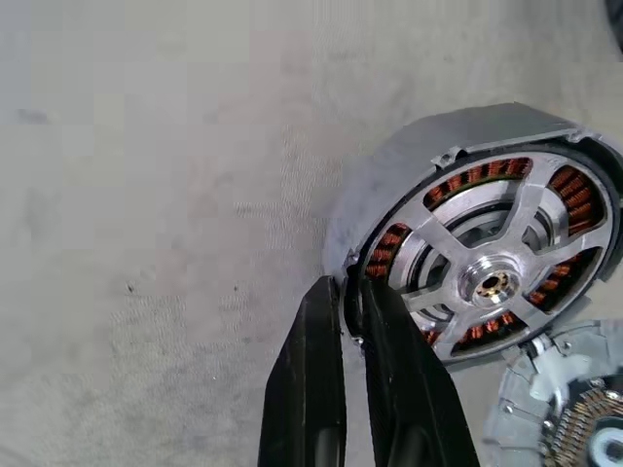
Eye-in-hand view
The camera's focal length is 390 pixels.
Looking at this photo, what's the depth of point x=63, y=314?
Approximately 4.7 in.

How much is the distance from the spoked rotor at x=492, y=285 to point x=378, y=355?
Approximately 1.9 in.

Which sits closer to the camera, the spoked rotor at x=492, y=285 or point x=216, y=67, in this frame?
The spoked rotor at x=492, y=285.

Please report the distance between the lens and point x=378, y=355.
Approximately 2.9 in.

